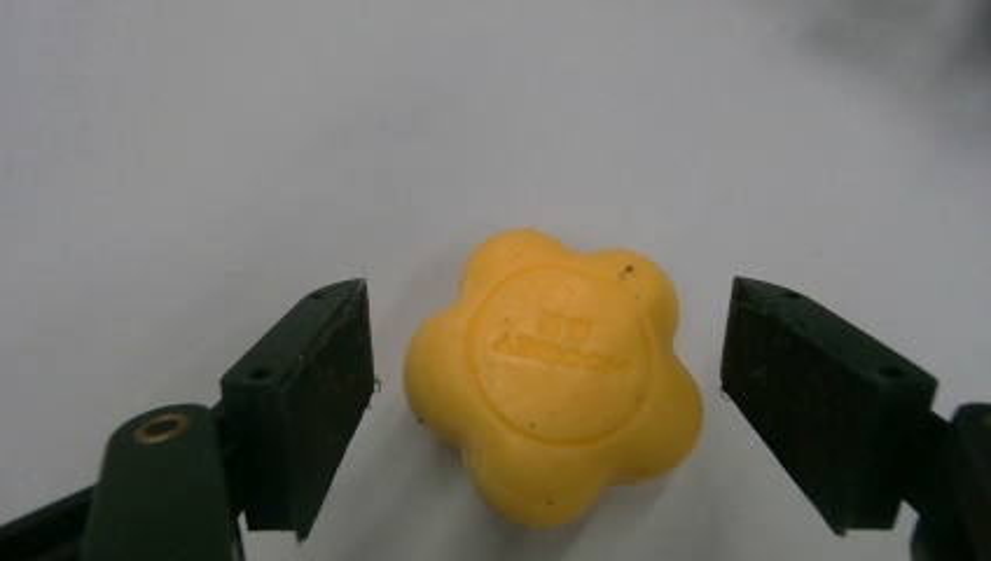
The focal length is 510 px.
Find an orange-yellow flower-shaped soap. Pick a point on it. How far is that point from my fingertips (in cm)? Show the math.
Where the fingertips would meet: pixel (539, 314), depth ≈ 11.4 cm
Orange-yellow flower-shaped soap: pixel (552, 386), depth ≈ 10.1 cm
Forward = object depth - fingertip depth = 10.1 - 11.4 = -1.3 cm
Right of the fingertips ≈ 0.2 cm
Down from the fingertips ≈ 1.4 cm
Distance = sqrt(forward^2 + right^2 + down^2) = sqrt((-1.3)^2 + 0.2^2 + 1.4^2) = 1.9 cm
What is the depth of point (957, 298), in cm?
14.9
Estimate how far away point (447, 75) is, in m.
0.180
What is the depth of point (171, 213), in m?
0.155
